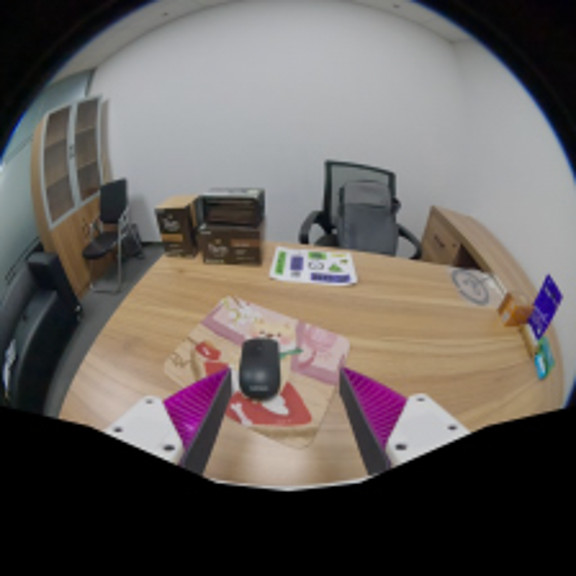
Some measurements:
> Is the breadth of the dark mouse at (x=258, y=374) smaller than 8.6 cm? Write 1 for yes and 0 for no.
1
